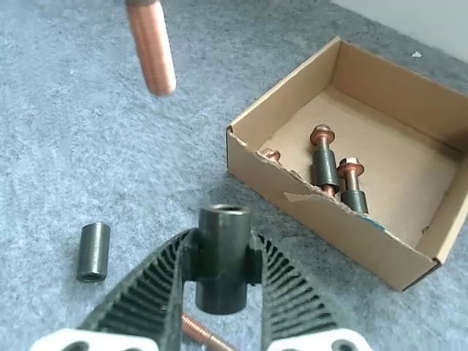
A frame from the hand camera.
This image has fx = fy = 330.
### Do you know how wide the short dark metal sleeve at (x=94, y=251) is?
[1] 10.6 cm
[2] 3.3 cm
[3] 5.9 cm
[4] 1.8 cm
[4] 1.8 cm

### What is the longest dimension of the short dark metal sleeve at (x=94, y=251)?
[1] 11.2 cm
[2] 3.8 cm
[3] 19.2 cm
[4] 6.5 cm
[2] 3.8 cm

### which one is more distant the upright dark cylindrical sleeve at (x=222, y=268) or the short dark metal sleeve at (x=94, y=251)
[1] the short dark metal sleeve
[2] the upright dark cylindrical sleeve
[1] the short dark metal sleeve

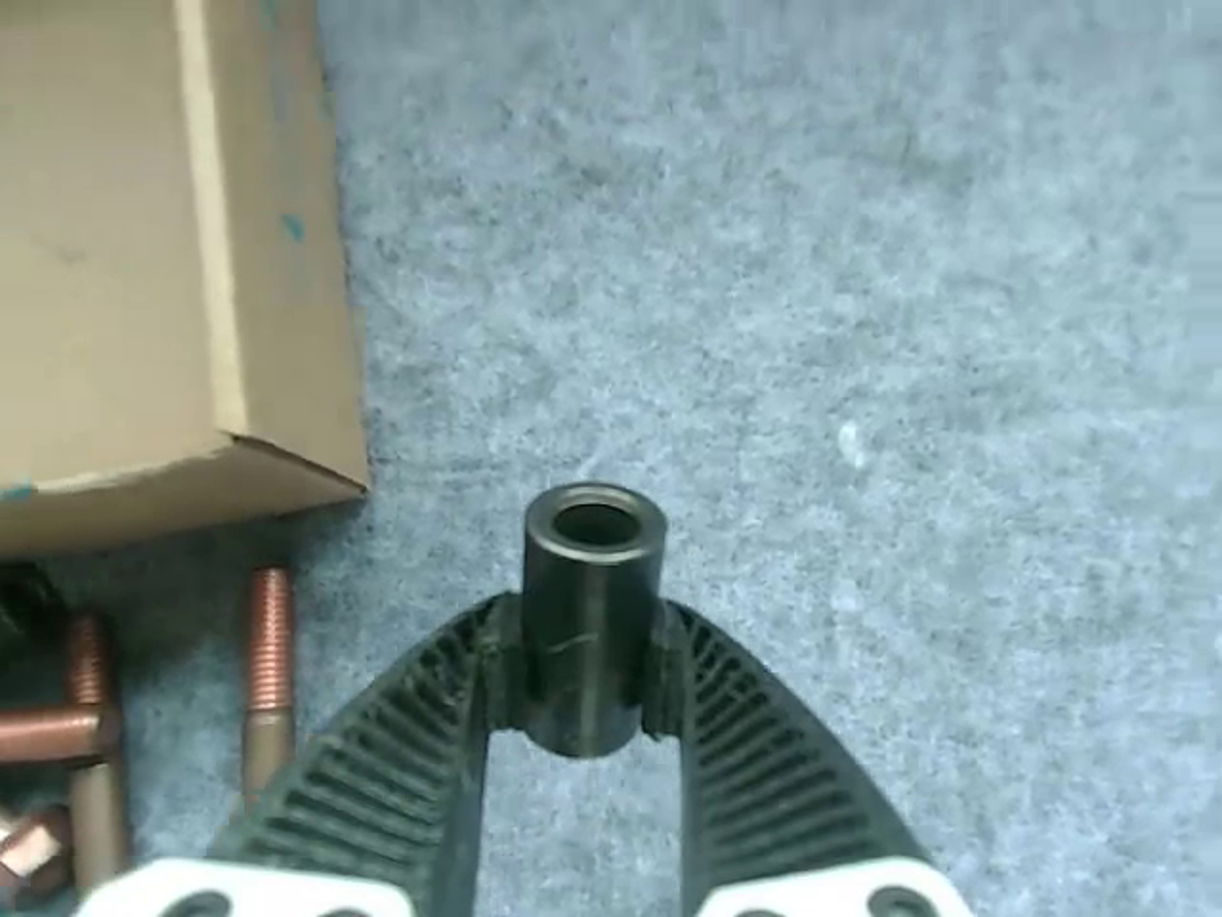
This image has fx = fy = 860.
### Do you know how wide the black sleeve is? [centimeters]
1.7 cm.

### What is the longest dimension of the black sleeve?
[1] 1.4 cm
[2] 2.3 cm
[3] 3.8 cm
[3] 3.8 cm

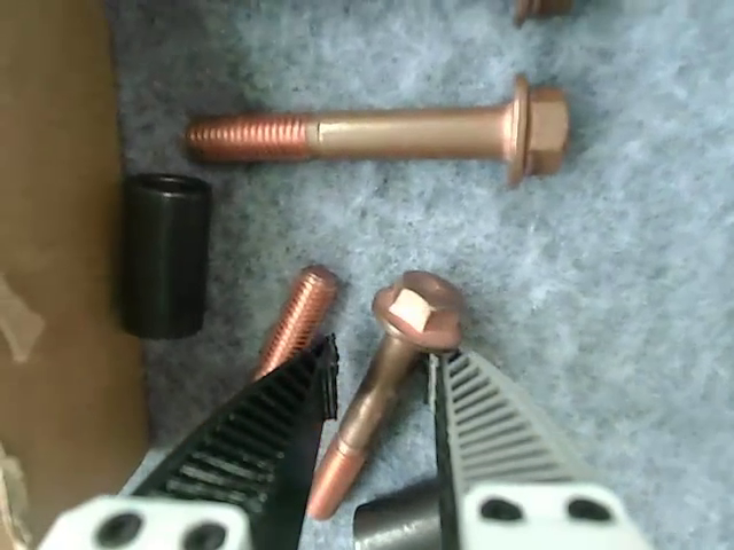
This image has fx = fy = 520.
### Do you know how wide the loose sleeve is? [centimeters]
1.9 cm.

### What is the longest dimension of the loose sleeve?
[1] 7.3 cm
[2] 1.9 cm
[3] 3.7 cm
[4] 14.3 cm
[3] 3.7 cm

